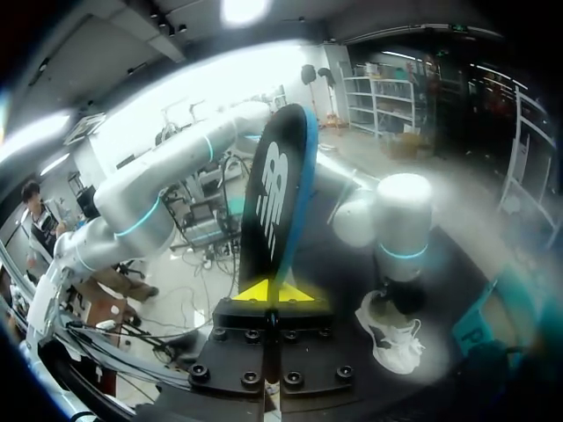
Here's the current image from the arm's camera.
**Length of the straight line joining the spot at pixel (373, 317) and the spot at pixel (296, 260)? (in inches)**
Approximately 14.8 in.

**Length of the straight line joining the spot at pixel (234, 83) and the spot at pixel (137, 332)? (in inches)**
Approximately 179.9 in.

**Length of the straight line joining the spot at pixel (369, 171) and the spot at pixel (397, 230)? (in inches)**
Approximately 109.3 in.

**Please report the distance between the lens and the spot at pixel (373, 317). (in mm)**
About 399 mm from the camera.

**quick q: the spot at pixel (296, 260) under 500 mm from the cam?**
no

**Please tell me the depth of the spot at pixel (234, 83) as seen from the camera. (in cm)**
Roughly 341.4 cm from the viewpoint.

